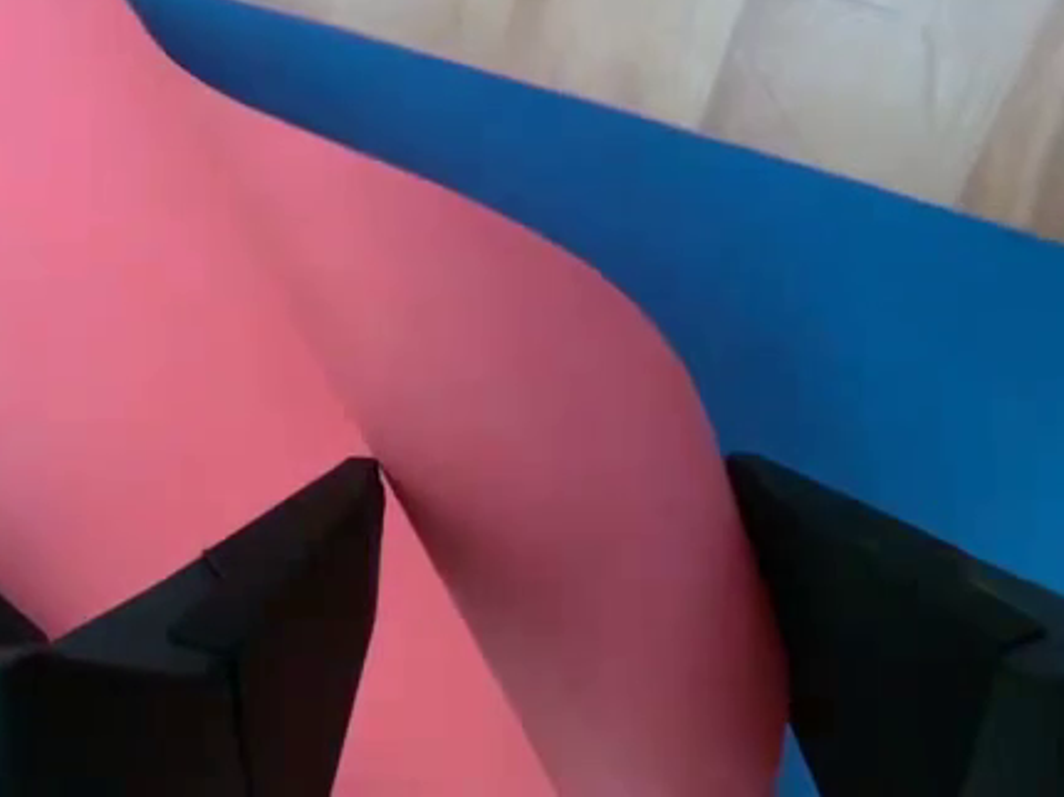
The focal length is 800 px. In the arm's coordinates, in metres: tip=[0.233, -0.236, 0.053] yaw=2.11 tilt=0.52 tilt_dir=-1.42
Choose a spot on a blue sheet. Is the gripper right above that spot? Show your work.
Blue sheet: pixel (929, 327)
Going straight down, the gripper lands at: (562, 498)
Gap right in the picture ≈ 0.043 m
Gap up in the picture ≈ 0.020 m
Picture right, in the arm's axes = (cos(yaw), sin(yaw)) = (cos(2.11), sin(2.11)) = (-0.513, 0.858)
Picture up, in the arm's axes = (-sin(yaw), cos(yaw)) = (-0.858, -0.513)
Move = gap right * picture right + gap up * picture up = 0.043 * (-0.513, 0.858) + 0.020 * (-0.858, -0.513) = (-0.039, 0.027) m
Target = tip + move = (0.233, -0.236) + (-0.039, 0.027) = (0.194, -0.209) m
Length of the move = sqrt((-0.039)^2 + 0.027^2) = 0.047 m
Lined up (within 0.02 m)? 0.047 >= 0.02, so no
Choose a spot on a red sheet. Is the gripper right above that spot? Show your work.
Red sheet: pixel (557, 476)
Going straight down, the gripper lands at: (562, 498)
Gap right in the picture ≈ 0.000 m
Gap up in the picture ≈ 0.004 m
Picture right, in the arm's axes = (cos(yaw), sin(yaw)) = (cos(2.11), sin(2.11)) = (-0.513, 0.858)
Picture up, in the arm's axes = (-sin(yaw), cos(yaw)) = (-0.858, -0.513)
Move = gap right * picture right + gap up * picture up = 0.000 * (-0.513, 0.858) + 0.004 * (-0.858, -0.513) = (-0.003, -0.002) m
Target = tip + move = (0.233, -0.236) + (-0.003, -0.002) = (0.230, -0.238) m
Length of the move = sqrt((-0.003)^2 + (-0.002)^2) = 0.004 m
Lined up (within 0.02 m)? 0.004 < 0.02, so yes
